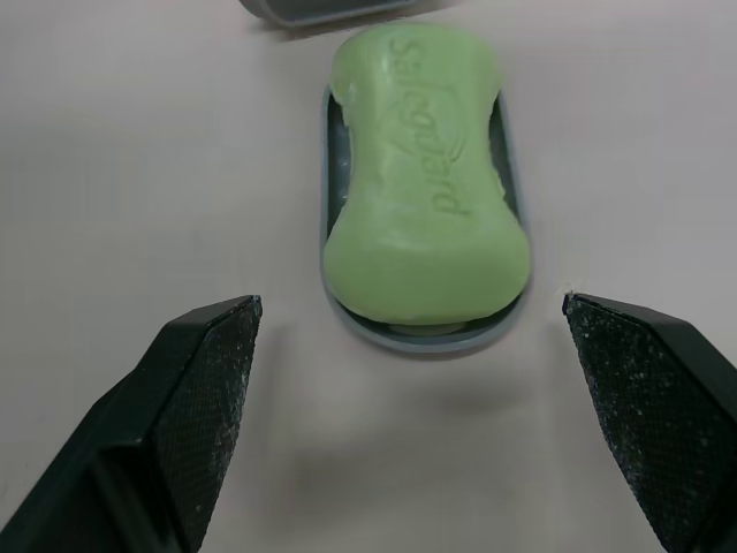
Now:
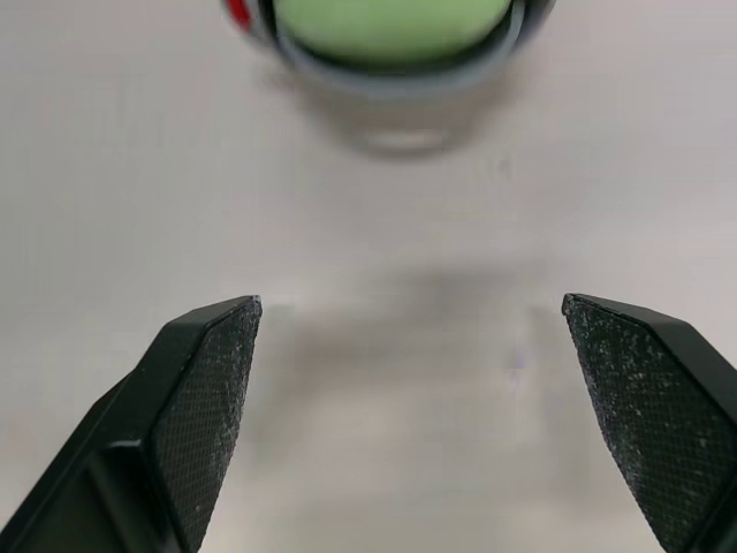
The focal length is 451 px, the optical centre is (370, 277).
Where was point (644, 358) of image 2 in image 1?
on the gripper
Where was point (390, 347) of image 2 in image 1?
[520, 465]
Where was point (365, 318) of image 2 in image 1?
[484, 437]
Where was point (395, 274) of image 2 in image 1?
[502, 383]
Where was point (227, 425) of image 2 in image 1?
on the gripper
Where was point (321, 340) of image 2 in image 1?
[445, 471]
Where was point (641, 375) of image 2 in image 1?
on the gripper
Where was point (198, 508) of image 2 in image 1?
on the gripper
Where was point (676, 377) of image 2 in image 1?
on the gripper
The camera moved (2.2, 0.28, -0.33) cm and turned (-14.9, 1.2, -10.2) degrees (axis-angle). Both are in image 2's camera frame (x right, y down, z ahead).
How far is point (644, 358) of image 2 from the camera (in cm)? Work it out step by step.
Match in image 1: it moves with the camera, so can't triangulate
Depth by eye ≈ 7.4 cm
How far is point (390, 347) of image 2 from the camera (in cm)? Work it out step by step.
Match in image 1: (520, 465)
Lens distortion: small
Without the rotation = (520, 465) rotated by (14.9, -1.2, 10.2) degrees = (476, 358)
Parallax in x = 476 - 390 = 86 px
Pixels from centre = 476 - 370 = 106 px
Depth = (focal length · move right - pixels from centre · move ahead) / parallax = (451 · 2.2 - 106 · (-0.33)) / 86 = (992.2 - (-34.98)) / 86 = 1027.18 / 86 = 11.9 cm
